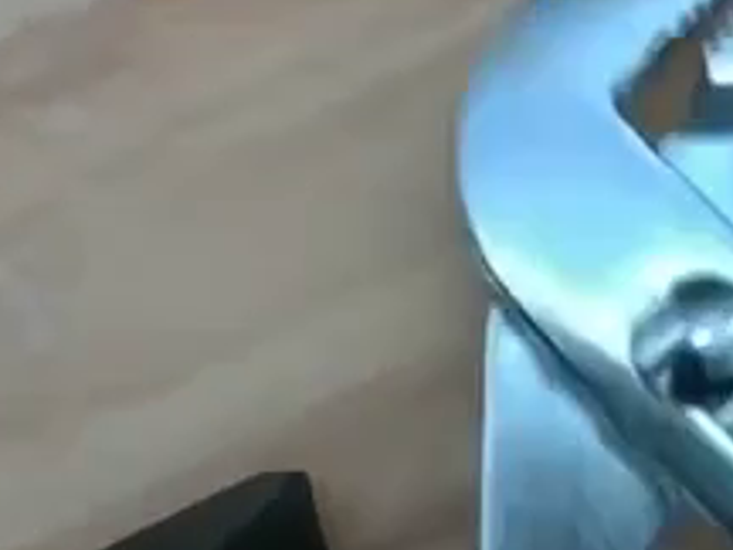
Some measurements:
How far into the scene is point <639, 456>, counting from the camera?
Approximately 101 millimetres
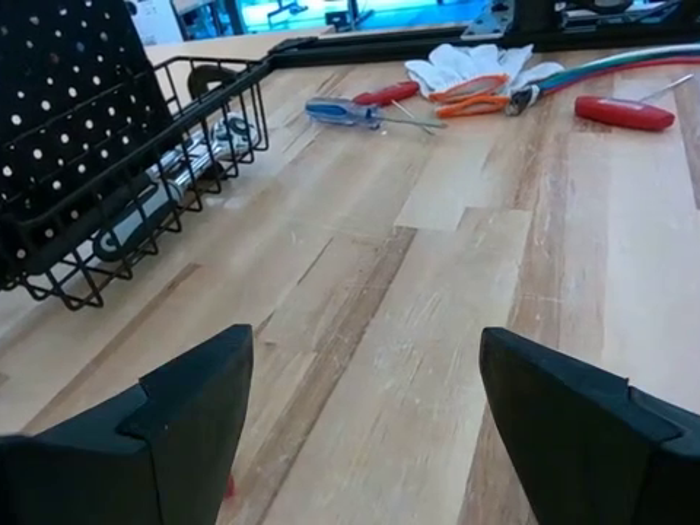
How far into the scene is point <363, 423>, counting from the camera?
Approximately 219 millimetres
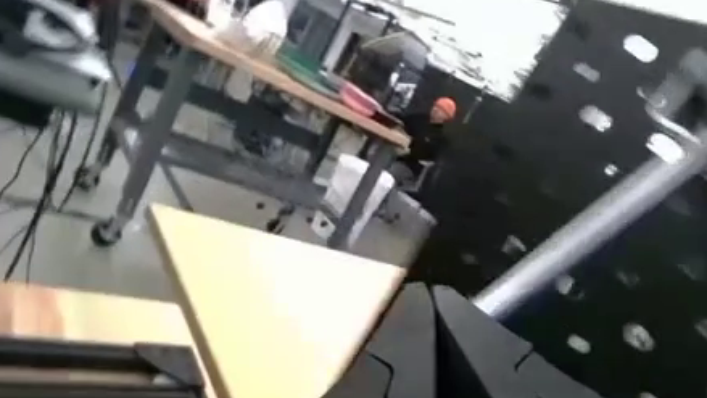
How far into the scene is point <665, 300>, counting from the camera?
Approximately 139 millimetres
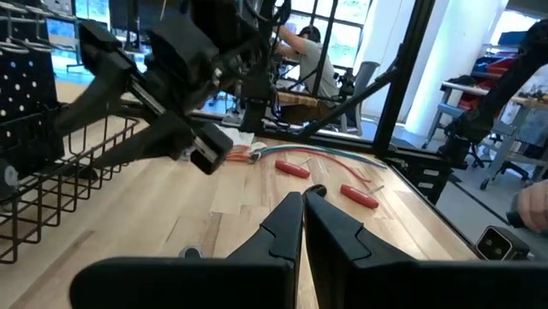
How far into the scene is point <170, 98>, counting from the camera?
Approximately 265 millimetres
